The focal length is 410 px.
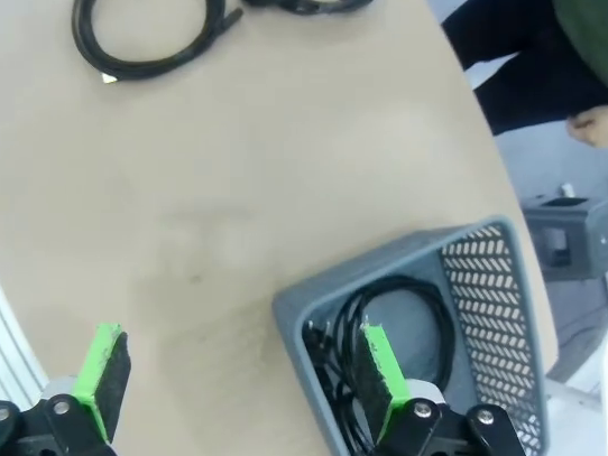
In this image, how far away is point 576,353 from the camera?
5.617 feet

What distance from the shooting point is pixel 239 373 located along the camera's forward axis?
39.5 centimetres

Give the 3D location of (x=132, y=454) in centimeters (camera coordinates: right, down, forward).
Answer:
(-18.0, 24.0, 35.9)

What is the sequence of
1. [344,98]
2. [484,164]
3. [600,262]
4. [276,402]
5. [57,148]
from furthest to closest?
[600,262] > [484,164] > [344,98] > [276,402] > [57,148]

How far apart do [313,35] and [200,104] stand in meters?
0.15

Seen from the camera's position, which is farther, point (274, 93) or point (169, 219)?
point (274, 93)

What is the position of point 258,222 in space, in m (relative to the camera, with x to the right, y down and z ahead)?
(-0.045, -0.006, 0.404)

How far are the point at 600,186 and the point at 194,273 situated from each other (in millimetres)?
2206

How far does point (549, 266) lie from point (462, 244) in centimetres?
151.4

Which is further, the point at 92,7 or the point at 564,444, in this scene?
the point at 564,444

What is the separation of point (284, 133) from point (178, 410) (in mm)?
306

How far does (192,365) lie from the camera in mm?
382

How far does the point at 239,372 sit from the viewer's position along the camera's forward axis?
39.5 centimetres

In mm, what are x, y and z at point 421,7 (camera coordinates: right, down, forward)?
(154, -288, 465)

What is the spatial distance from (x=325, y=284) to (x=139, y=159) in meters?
0.21

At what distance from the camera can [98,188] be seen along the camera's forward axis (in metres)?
0.36

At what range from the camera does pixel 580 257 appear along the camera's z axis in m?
1.25

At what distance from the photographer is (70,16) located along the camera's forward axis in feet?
1.14

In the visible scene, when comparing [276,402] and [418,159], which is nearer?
[276,402]

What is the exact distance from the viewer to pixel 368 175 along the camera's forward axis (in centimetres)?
43.9

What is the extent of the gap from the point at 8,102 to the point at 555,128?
6.719 ft

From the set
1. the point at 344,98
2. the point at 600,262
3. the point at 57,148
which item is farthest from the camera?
the point at 600,262

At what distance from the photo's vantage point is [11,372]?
32.8cm
